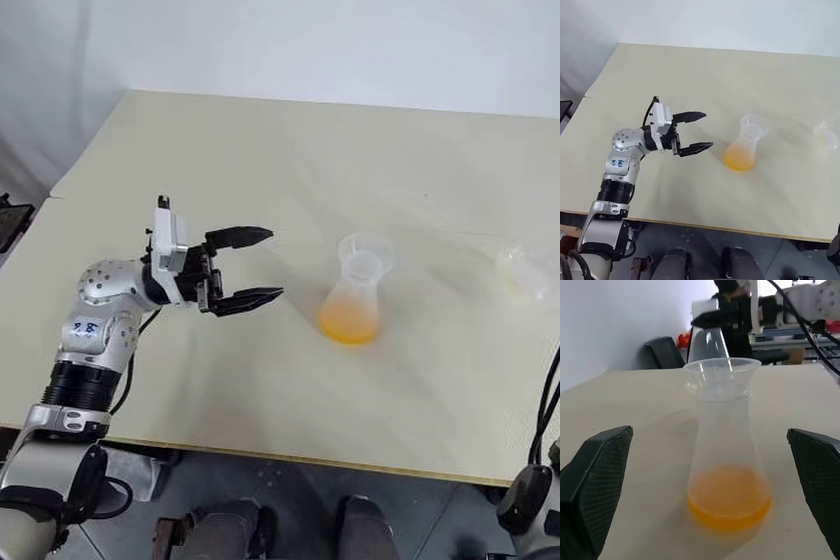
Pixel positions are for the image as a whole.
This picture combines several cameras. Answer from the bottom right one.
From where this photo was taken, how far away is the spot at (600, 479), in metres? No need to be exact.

Approximately 0.07m.

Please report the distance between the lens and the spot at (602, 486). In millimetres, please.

It's about 68mm away.

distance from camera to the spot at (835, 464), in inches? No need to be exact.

Roughly 3in.

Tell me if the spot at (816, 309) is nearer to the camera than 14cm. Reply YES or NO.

NO.

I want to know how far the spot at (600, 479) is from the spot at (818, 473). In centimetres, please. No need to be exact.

7cm

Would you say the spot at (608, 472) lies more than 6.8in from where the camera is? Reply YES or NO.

NO.

